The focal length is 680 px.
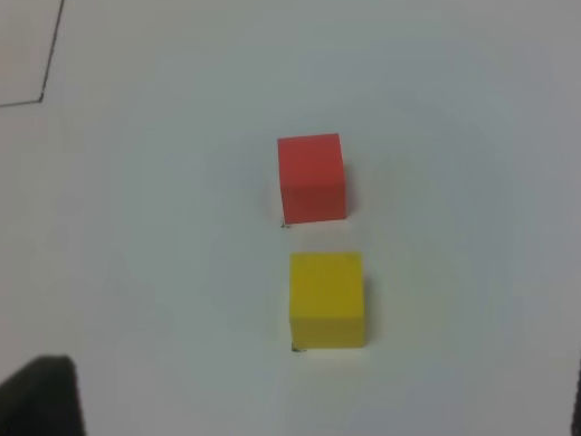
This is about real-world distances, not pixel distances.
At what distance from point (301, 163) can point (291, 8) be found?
0.218 m

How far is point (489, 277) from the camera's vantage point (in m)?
0.401

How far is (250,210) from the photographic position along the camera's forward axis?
1.459 feet

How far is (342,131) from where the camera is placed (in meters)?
0.484

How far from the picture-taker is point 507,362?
0.367 meters

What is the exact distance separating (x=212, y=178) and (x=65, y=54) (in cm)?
19.1

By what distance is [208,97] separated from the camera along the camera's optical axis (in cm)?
51.5

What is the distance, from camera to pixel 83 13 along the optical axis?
0.591 meters

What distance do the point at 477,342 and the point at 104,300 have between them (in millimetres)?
217

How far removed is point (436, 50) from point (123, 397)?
343 millimetres

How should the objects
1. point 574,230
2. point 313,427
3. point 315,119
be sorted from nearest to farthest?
point 313,427
point 574,230
point 315,119

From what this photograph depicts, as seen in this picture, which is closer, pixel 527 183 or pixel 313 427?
pixel 313 427

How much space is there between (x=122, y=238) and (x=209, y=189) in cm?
6.5

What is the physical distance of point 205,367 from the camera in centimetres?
37.8

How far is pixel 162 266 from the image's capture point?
42.2cm

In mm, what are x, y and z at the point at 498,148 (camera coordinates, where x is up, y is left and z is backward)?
(48, -142, -462)

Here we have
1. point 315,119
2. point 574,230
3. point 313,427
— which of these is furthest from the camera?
point 315,119

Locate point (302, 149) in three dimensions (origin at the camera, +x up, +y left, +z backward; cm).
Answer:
(4.3, -0.7, -42.0)

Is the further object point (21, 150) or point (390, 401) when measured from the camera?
point (21, 150)

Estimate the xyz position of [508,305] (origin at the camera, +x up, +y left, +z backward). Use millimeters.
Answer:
(-50, -124, -389)

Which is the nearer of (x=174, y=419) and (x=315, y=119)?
(x=174, y=419)

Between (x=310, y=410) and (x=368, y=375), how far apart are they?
3.7 cm

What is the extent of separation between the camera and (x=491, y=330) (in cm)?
38.0
